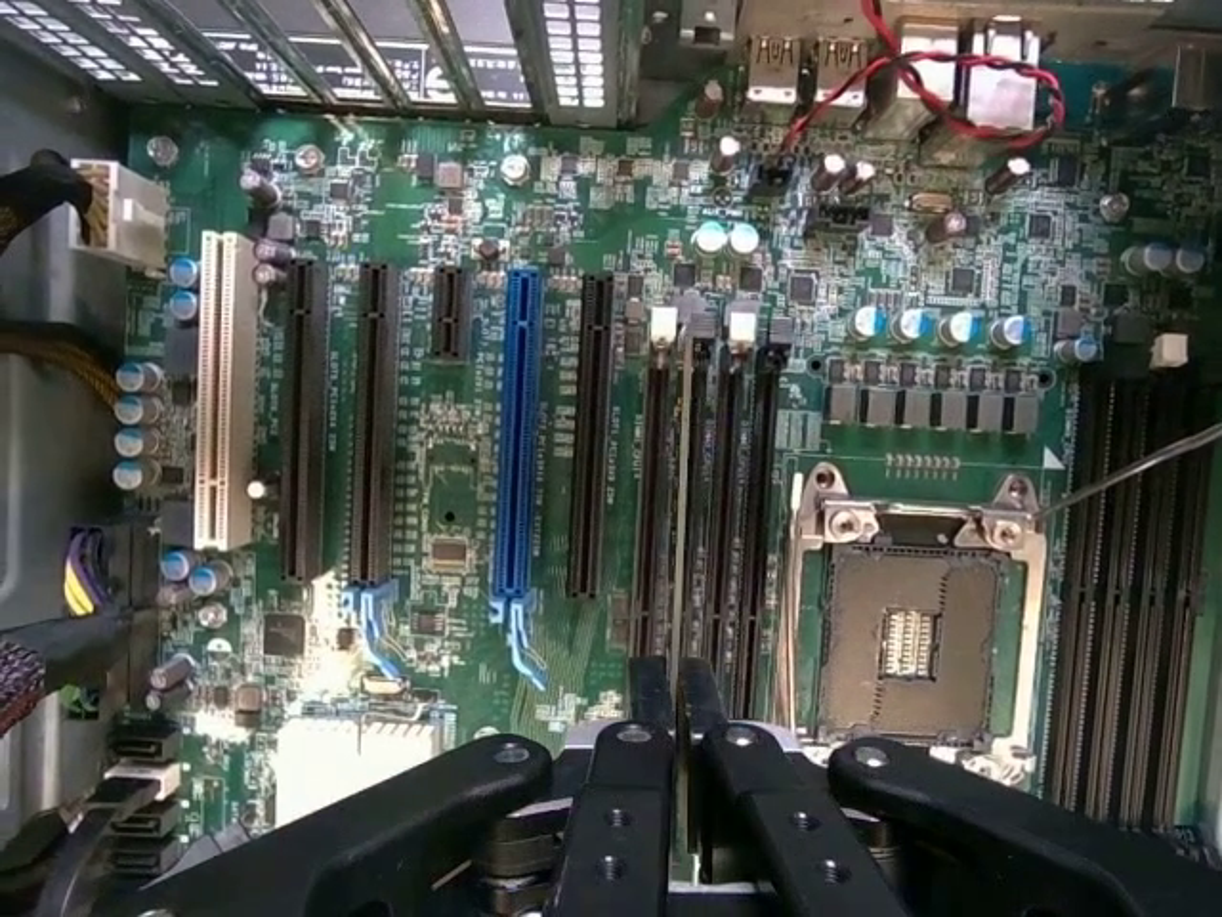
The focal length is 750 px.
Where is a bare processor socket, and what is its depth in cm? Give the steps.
Location: (917, 629)
Edge pixels: (823, 640), (992, 651)
Size in the image = sqrt((992 - 823)**2 + (651 - 640)**2) = 169 px
Real size ~ 5.0 cm
Depth = focal length * real size / size in the image = 750 * 5.0 / 169 = 22.2 cm
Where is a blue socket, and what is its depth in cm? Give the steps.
Location: (516, 440)
Edge pixels: (512, 604), (528, 269)
Size in the image = sqrt((528 - 512)**2 + (604 - 269)**2) = 335 px
Real size ~ 9.1 cm
Depth = focal length * real size / size in the image = 750 * 9.1 / 335 = 20.4 cm
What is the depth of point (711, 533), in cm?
21.3
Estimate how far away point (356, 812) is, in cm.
8.7
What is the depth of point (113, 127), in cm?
20.6
